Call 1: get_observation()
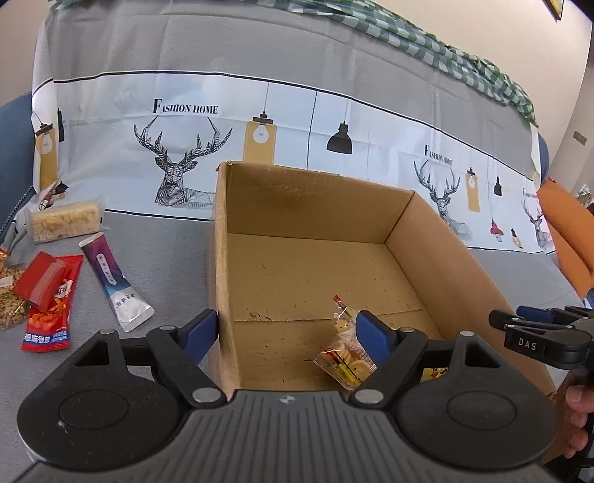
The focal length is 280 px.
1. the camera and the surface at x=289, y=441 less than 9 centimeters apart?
Yes
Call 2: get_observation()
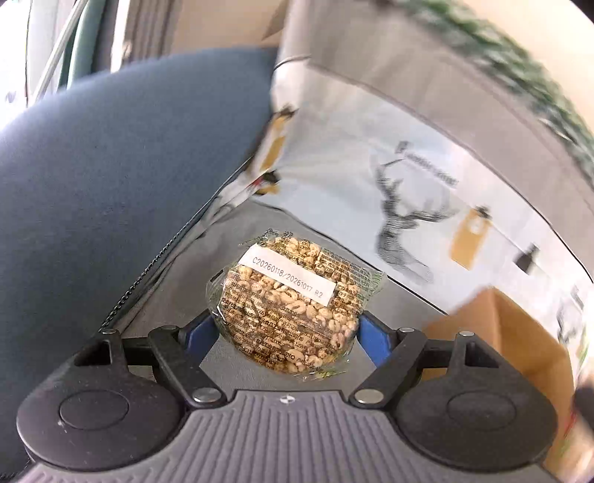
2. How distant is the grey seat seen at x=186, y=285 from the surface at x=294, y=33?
39.8 centimeters
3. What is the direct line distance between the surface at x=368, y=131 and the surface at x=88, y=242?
45.3 centimeters
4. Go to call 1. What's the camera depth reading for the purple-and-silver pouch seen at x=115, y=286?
26.8 centimeters
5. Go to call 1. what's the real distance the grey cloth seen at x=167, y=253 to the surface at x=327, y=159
37.2 centimeters
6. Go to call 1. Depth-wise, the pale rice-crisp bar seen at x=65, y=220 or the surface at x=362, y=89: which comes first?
The pale rice-crisp bar seen at x=65, y=220
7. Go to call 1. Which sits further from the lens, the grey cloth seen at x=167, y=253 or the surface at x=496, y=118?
The surface at x=496, y=118
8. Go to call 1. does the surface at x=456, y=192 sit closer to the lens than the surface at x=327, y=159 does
No
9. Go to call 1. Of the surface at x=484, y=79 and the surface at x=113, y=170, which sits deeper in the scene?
The surface at x=484, y=79
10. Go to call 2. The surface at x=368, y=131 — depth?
44.6 centimeters
